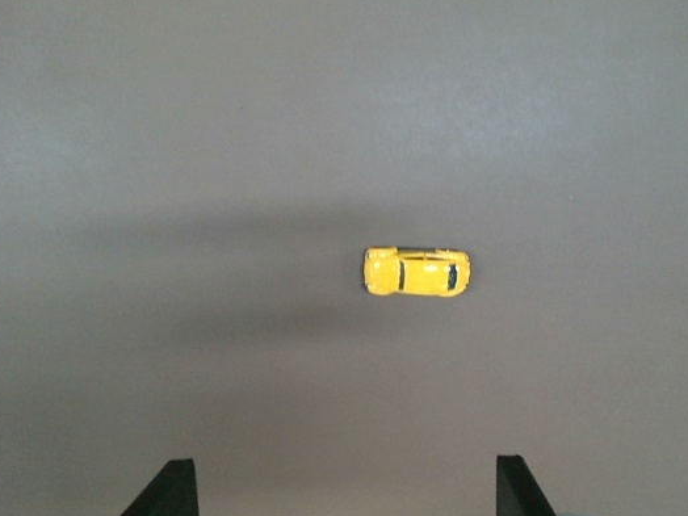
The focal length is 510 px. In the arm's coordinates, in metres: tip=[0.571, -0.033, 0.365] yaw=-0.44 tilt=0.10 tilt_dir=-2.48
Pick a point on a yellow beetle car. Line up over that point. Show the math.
Yellow beetle car: at (407, 271)
Where the gripper would land: (384, 266)
Error right in the picture ≈ 0.023 m
Error up in the picture ≈ -0.004 m
Picture right, in the arm's axes = (cos(yaw), sin(yaw)) = (cos(-0.44), sin(-0.44)) = (0.905, -0.426)
Picture up, in the arm's axes = (-sin(yaw), cos(yaw)) = (0.426, 0.905)
Move = error right * picture right + error up * picture up = 0.023 * (0.905, -0.426) + (-0.004) * (0.426, 0.905) = (0.019, -0.013) m
New position = tip + move = (0.571, -0.033) + (0.019, -0.013) = (0.590, -0.046) m
Distance to move = sqrt(0.019^2 + (-0.013)^2) = 0.023 m
Lined up before the move (within 0.02 m)? 0.023 >= 0.02, so no
